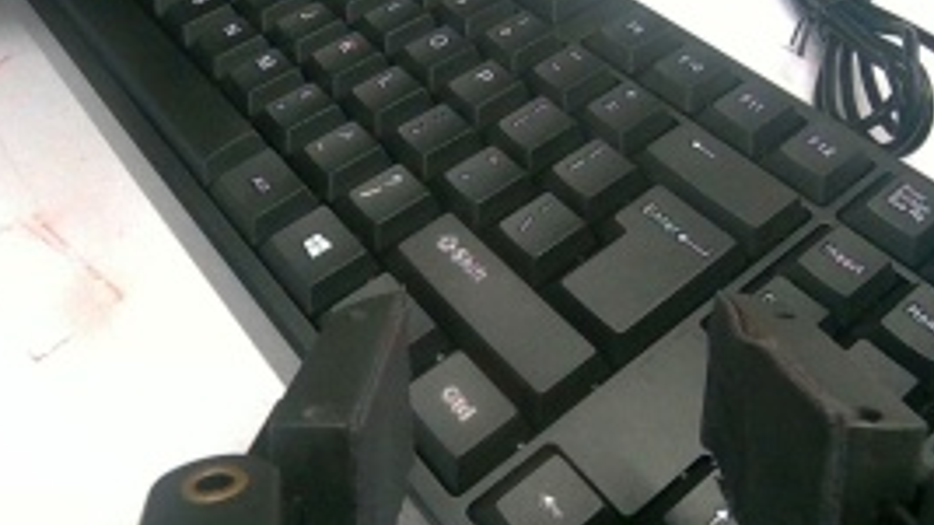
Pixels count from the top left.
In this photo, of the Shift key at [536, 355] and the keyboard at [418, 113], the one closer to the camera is the Shift key.
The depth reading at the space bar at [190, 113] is 19 cm.
